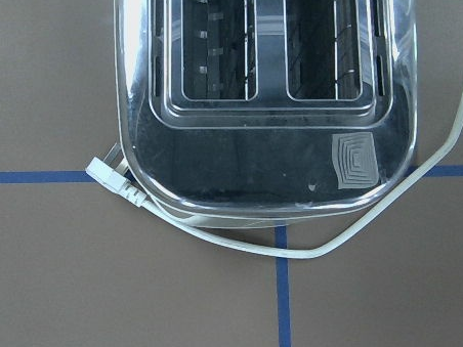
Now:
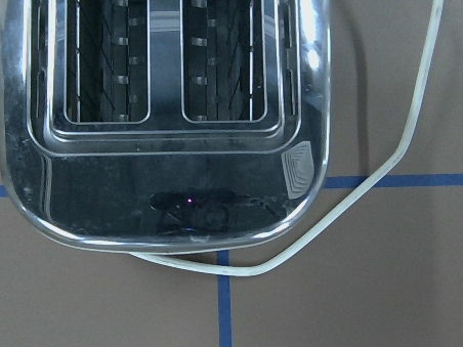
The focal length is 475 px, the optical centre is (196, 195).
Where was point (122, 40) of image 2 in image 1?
[202, 33]
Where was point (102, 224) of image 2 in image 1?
[216, 190]
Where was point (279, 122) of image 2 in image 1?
[372, 101]
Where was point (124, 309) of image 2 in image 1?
[188, 289]
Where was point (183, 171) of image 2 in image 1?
[289, 144]
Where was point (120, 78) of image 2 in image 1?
[201, 68]
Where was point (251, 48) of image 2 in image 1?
[336, 38]
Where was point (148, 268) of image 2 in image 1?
[211, 251]
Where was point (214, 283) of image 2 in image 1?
[272, 265]
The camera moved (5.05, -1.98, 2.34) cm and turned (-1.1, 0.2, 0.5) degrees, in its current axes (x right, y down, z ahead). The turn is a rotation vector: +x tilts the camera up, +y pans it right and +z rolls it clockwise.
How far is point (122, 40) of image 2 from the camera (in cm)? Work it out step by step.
Same point in image 1: (202, 33)
Lens distortion: small
With the camera's turn undone = (202, 33) rotated by (1.1, -0.2, -0.5) degrees = (199, 23)
Shift in x = 199 - 122 = 77 px
Pixels from centre = 199 - 196 = 3 px
Depth = (focal length * move right - pixels from centre * move ahead) / shift = (475 * 5.05 - 3 * 2.34) / 77 = (2398.75 - 7.02) / 77 = 2391.73 / 77 = 31.1 cm
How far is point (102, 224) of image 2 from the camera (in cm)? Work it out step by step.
Same point in image 1: (216, 190)
Lens distortion: small
With the camera's turn undone = (216, 190) rotated by (1.1, -0.2, -0.5) degrees = (214, 181)
Shift in x = 214 - 102 = 112 px
Pixels from centre = 214 - 196 = 18 px
Depth = (focal length * move right - pixels from centre * move ahead) / shift = (475 * 5.05 - 18 * 2.34) / 112 = (2398.75 - 42.12) / 112 = 2356.63 / 112 = 21.0 cm
